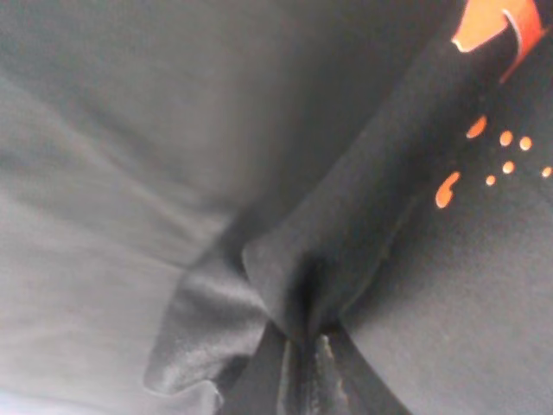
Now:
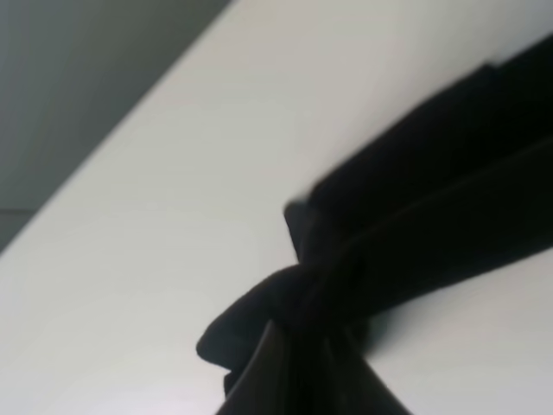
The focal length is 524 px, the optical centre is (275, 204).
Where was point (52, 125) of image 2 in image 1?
out of view
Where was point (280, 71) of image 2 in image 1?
out of view
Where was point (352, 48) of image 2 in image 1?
out of view
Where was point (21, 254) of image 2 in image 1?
out of view
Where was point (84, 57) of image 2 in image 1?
out of view
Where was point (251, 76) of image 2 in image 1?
out of view
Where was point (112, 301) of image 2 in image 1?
out of view
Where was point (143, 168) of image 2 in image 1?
out of view
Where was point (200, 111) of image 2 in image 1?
out of view
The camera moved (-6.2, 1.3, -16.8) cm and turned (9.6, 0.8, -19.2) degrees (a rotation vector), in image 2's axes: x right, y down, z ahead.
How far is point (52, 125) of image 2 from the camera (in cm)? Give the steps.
In image 1: out of view, so can't triangulate
Depth by eye ≈ 48.4 cm
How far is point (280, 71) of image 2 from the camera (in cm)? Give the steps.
In image 1: out of view, so can't triangulate
Depth by eye ≈ 37.9 cm
